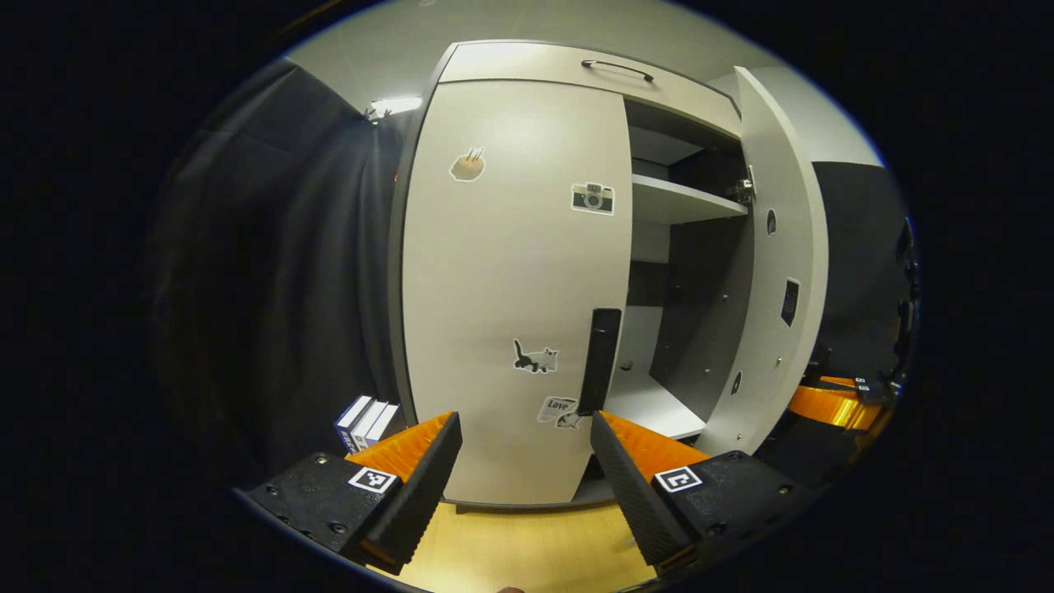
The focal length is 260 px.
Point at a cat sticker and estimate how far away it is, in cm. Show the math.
Location: (536, 363)
Endpoints: (515, 354), (557, 364)
Size in pixels = √((557 - 515)² + (364 - 354)²) = 43 px
Physical size ≈ 5.0 cm
Depth = focal length · physical size / size in pixels = 260 · 5.0 / 43 = 30.2 cm
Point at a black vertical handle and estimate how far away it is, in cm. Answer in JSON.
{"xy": [605, 315], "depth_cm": 24.9}
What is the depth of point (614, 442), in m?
0.103
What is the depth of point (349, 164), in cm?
65.3
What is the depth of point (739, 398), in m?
0.296
